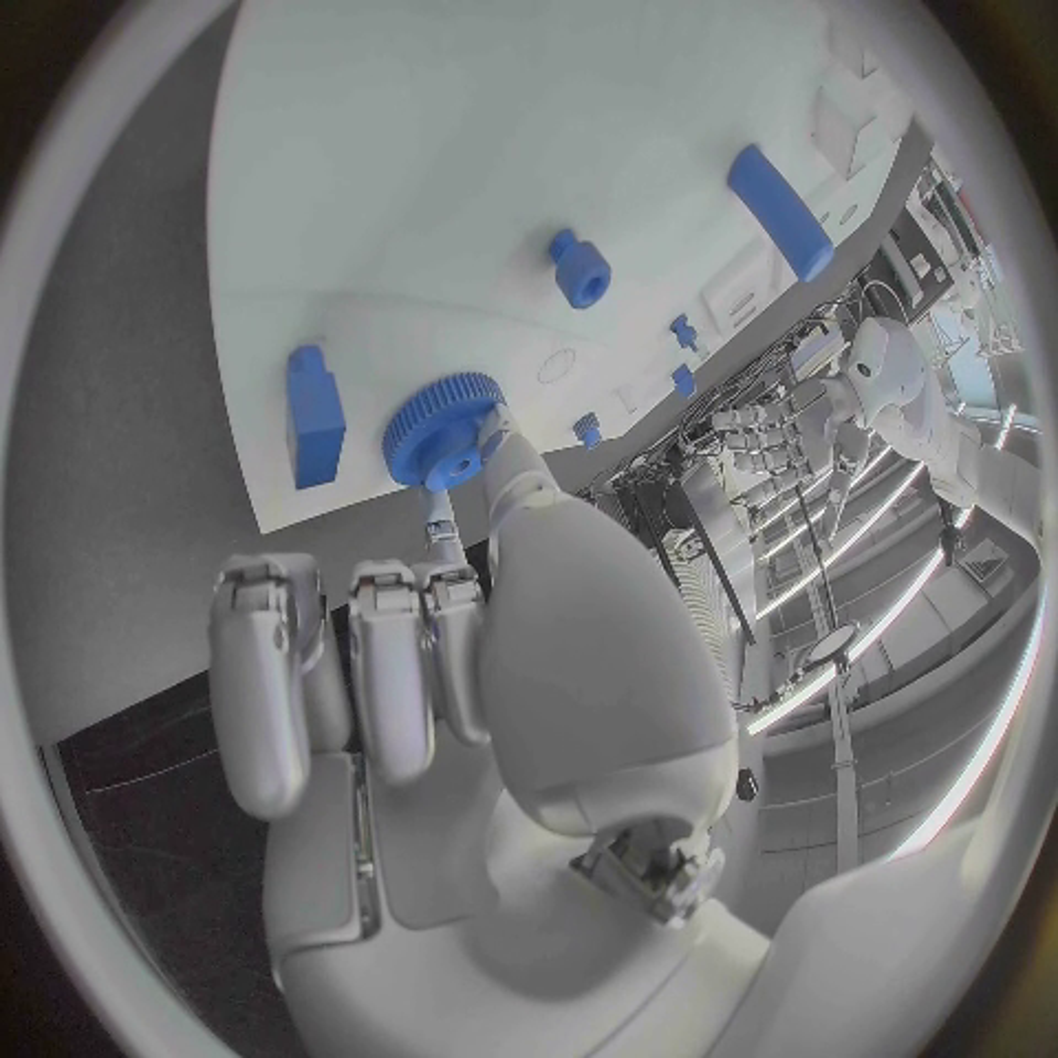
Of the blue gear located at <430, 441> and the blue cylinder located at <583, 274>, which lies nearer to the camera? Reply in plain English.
Depth-wise, of the blue gear located at <430, 441> and the blue cylinder located at <583, 274>, the nearer is the blue cylinder.

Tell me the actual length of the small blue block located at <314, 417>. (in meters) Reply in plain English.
The real-world length of the small blue block located at <314, 417> comes to approximately 0.031 meters.

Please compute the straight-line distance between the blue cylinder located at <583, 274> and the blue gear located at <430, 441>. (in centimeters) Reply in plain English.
Straight-line distance, the blue cylinder located at <583, 274> to the blue gear located at <430, 441>: 8.2 centimeters.

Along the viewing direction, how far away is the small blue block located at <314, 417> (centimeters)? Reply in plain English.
The estimated depth of the small blue block located at <314, 417> from the camera is 5.9 centimeters.

